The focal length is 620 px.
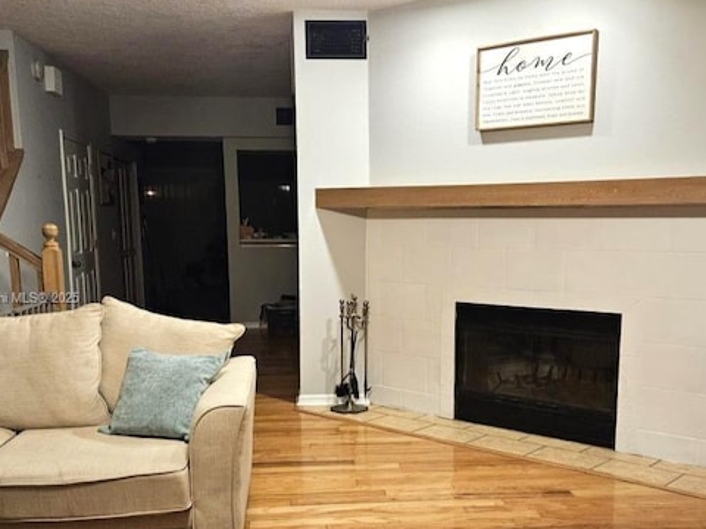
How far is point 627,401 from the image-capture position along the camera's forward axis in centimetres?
329

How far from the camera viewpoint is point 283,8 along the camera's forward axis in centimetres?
394

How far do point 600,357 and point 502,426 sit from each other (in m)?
0.73

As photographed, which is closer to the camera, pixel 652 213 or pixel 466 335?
pixel 652 213

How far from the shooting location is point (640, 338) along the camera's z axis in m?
3.23

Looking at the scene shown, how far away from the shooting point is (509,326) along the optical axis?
12.2 feet

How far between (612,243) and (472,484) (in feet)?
4.84

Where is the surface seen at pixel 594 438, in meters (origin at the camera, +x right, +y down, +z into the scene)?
(1.36, 0.98, 3.40)

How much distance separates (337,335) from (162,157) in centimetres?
485

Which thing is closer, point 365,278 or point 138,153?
point 365,278

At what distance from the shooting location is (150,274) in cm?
806

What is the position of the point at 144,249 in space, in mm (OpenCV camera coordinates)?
(-2681, -193, 8002)

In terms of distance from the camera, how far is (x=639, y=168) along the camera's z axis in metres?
3.16

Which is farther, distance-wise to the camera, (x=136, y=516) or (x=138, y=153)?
(x=138, y=153)

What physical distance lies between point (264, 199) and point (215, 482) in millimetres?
5384

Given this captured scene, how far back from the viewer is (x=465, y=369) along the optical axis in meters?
3.87

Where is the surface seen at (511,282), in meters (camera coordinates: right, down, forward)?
(0.94, 0.11, 3.64)

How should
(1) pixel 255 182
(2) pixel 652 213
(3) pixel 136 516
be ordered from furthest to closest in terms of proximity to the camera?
(1) pixel 255 182
(2) pixel 652 213
(3) pixel 136 516

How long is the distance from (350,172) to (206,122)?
344 cm

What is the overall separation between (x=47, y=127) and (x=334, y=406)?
10.5ft

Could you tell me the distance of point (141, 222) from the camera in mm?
7911

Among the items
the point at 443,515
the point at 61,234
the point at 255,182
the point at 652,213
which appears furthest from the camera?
the point at 255,182

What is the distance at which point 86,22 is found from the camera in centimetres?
426
